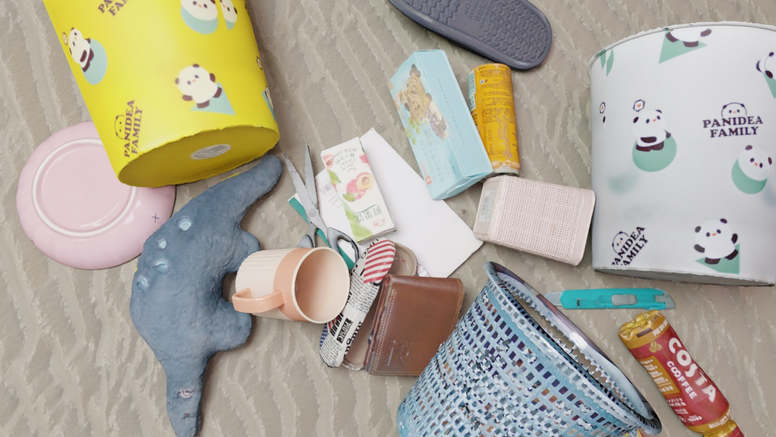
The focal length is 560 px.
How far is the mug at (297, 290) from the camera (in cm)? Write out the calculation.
Edge pixels: (235, 276), (349, 290)
Physical size across the line of sight ~ 12.8 cm
Size in pixels = sqrt((349 - 235)**2 + (290 - 276)**2) = 115 px
Distance from the camera = focal length * physical size / size in pixels = 560 * 12.8 / 115 = 62.3 cm
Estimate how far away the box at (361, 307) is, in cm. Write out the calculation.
Edge pixels: (407, 248), (320, 356)
Physical size across the line of sight ~ 16.1 cm
Size in pixels = sqrt((407 - 320)**2 + (356 - 248)**2) = 139 px
Distance from the camera = focal length * physical size / size in pixels = 560 * 16.1 / 139 = 64.9 cm
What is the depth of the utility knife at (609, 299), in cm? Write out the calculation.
Edge pixels: (547, 298), (672, 299)
Physical size across the line of sight ~ 15.8 cm
Size in pixels = sqrt((672 - 547)**2 + (299 - 298)**2) = 125 px
Distance from the camera = focal length * physical size / size in pixels = 560 * 15.8 / 125 = 70.8 cm
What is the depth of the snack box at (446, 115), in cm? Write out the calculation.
Edge pixels: (410, 55), (464, 190)
Physical size across the line of sight ~ 18.2 cm
Size in pixels = sqrt((464 - 410)**2 + (190 - 55)**2) = 145 px
Distance from the camera = focal length * physical size / size in pixels = 560 * 18.2 / 145 = 70.3 cm
